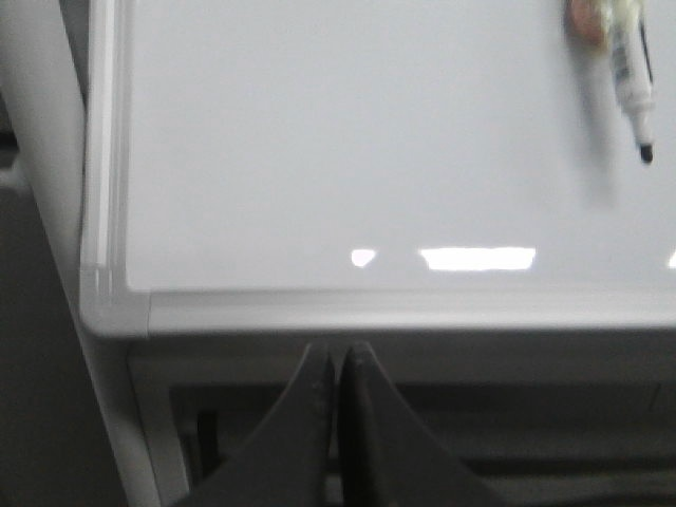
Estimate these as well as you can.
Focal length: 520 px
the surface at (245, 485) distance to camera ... 6.4 centimetres
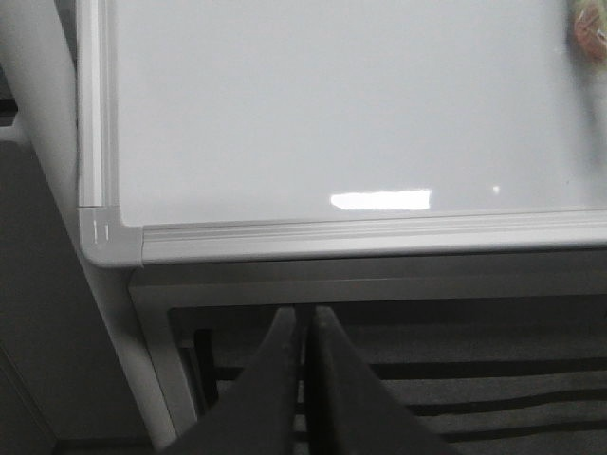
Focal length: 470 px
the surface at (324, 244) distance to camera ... 23.2 centimetres
